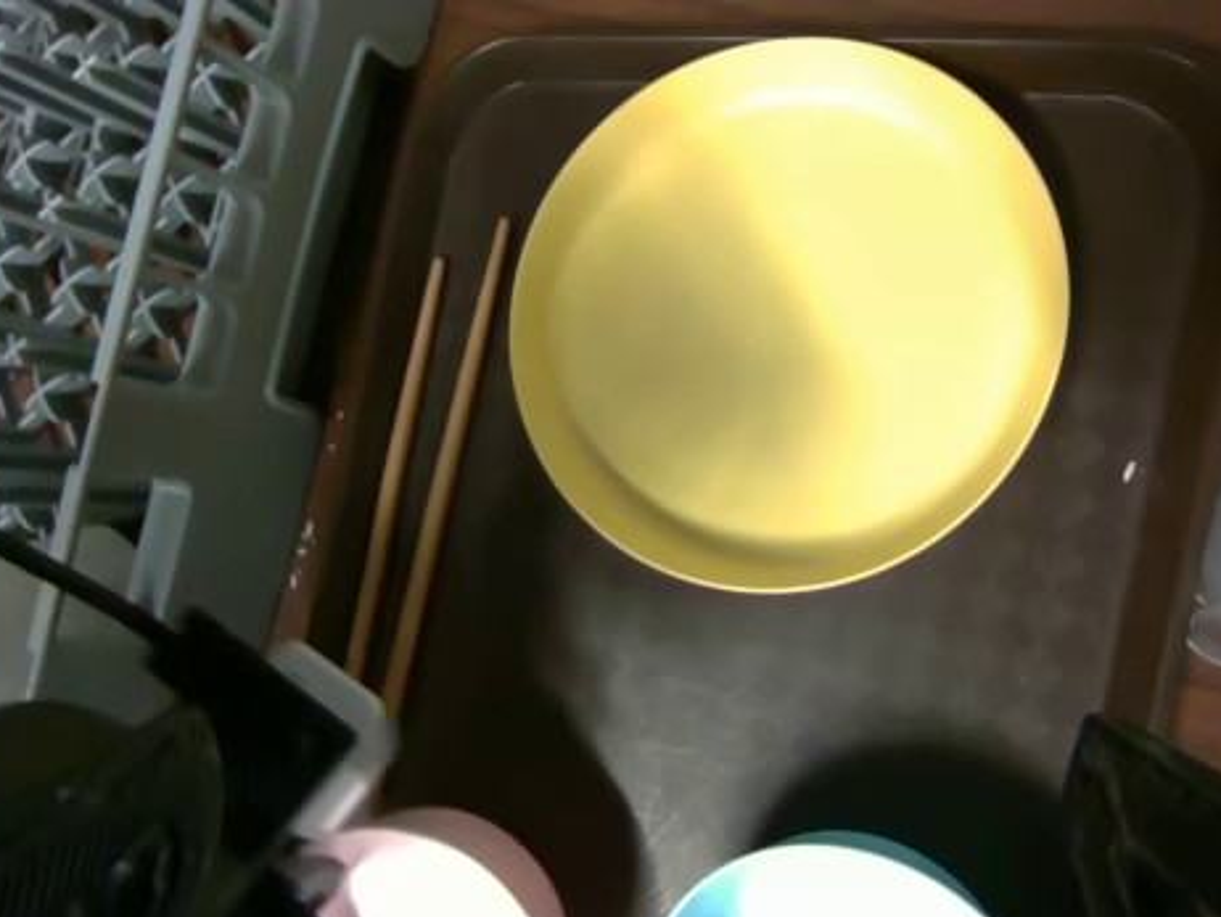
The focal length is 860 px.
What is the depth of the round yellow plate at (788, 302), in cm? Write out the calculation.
Real span ≈ 18.7 cm
Opposite edges: (514, 315), (1066, 315)
Span in pixels = 1066 - 514 = 552 px
Depth = focal length * real span / span in pixels = 860 * 18.7 / 552 = 29.1 cm
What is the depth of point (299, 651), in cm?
25.4
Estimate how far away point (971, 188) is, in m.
0.280
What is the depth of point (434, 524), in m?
0.344
